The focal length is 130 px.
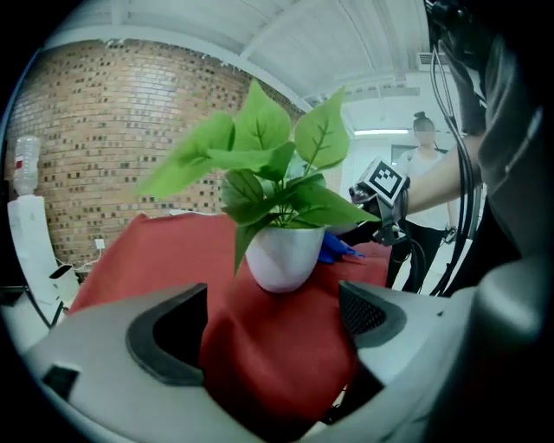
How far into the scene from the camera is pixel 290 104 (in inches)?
79.78

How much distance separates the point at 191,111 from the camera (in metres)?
1.069

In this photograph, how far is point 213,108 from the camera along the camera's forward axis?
4.010 feet

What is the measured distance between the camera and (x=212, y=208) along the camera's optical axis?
152.9 cm

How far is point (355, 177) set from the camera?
3.910m

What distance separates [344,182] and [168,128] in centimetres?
465.0

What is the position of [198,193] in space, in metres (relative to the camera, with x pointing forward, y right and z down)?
(1.369, -0.914, -0.289)

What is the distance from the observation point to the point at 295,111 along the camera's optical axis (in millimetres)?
2157

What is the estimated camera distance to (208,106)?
1.173 m

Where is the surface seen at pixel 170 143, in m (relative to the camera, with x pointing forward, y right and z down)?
(1.030, -1.111, -0.782)

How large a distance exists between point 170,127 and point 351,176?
468.9 centimetres

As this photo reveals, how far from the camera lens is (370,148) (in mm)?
3468
